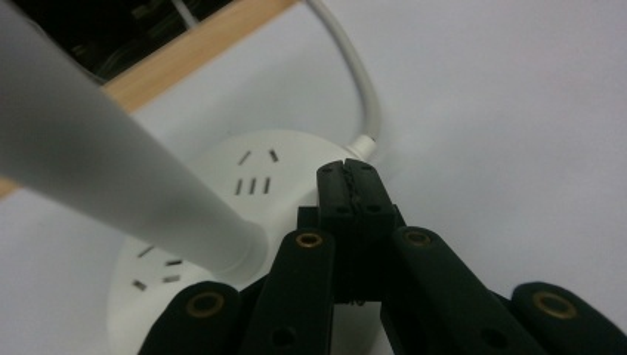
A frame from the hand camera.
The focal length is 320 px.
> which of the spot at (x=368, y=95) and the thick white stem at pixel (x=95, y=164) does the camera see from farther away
The spot at (x=368, y=95)
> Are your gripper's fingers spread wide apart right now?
No, the fingertips are closed together.
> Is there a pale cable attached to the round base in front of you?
Yes, a pale cable runs out from the edge of the base.
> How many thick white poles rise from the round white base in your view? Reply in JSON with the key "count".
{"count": 1}
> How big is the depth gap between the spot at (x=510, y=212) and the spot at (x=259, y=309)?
7.3 centimeters
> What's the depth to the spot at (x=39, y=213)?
20.4 centimeters
